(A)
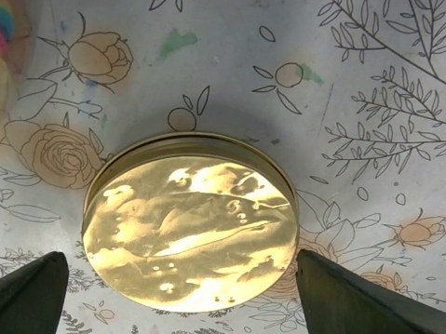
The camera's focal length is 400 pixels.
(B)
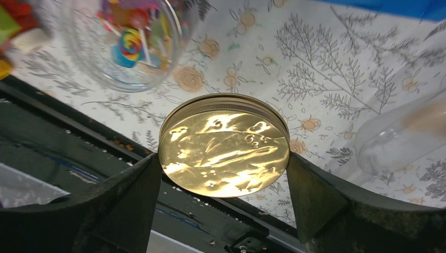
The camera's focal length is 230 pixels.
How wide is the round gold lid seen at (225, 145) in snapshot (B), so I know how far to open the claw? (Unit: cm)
7.7 cm

